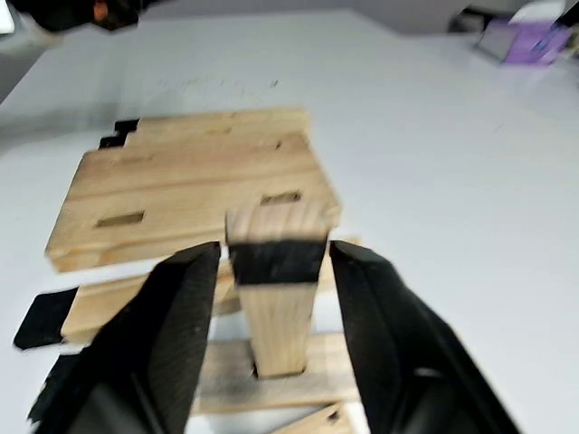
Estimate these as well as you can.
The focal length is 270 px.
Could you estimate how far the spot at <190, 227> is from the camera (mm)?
225 mm

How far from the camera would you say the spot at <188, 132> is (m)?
0.330 m

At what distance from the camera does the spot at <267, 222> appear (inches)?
3.5 in

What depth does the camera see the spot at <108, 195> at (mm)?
242 mm

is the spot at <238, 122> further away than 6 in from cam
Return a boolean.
True

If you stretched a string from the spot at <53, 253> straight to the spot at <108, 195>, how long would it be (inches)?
2.6 in

